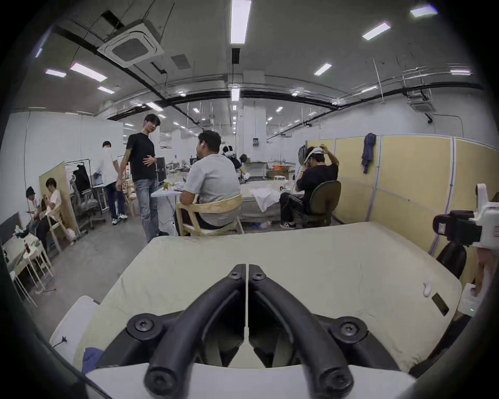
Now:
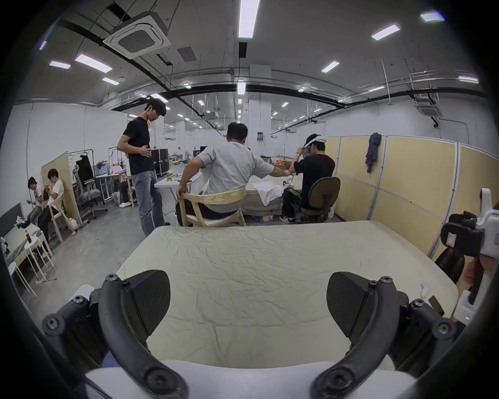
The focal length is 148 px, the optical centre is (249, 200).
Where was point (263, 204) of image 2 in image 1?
[260, 211]
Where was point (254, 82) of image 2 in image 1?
[248, 88]
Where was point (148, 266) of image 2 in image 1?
[145, 277]
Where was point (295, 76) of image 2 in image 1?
[288, 80]
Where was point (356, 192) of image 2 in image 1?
[354, 194]
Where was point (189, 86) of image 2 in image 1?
[183, 94]
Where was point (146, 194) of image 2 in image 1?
[144, 203]
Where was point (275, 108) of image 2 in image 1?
[269, 113]
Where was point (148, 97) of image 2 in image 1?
[144, 105]
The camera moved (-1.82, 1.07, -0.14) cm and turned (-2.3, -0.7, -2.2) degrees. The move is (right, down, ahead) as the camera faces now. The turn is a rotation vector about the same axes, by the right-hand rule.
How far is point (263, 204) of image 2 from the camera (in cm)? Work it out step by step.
Same point in image 1: (260, 211)
Lens distortion: small
Without the rotation = (260, 211) rotated by (2.3, 0.7, 2.2) degrees = (261, 205)
Parallax in x = 261 − 263 = -2 px, too small to triangulate
Estimated depth ≈ 205.3 cm
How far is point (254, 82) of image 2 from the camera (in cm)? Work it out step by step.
Same point in image 1: (248, 88)
Lens distortion: too large to triangulate
Estimated depth ≈ 513.0 cm
